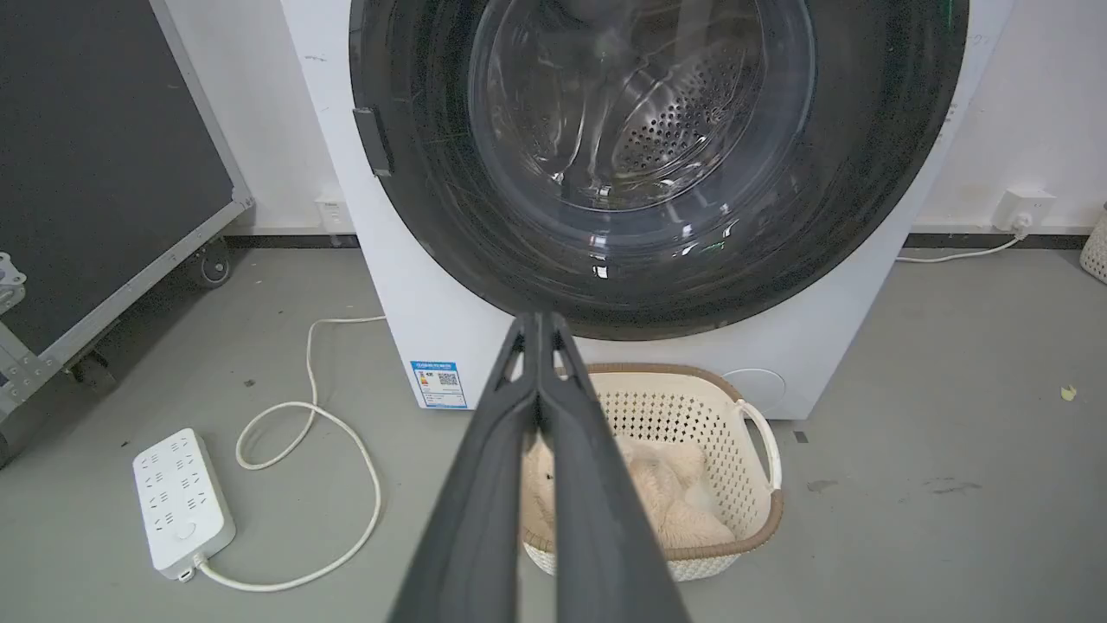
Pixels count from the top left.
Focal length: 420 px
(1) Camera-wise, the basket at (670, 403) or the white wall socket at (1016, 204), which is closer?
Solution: basket
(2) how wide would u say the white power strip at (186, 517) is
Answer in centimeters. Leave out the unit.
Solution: 11.0
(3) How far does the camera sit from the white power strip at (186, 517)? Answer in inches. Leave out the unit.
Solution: 22.6
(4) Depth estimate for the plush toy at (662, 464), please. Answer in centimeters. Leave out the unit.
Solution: 52.4
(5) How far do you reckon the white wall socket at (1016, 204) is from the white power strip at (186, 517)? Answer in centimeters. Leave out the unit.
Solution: 170.4
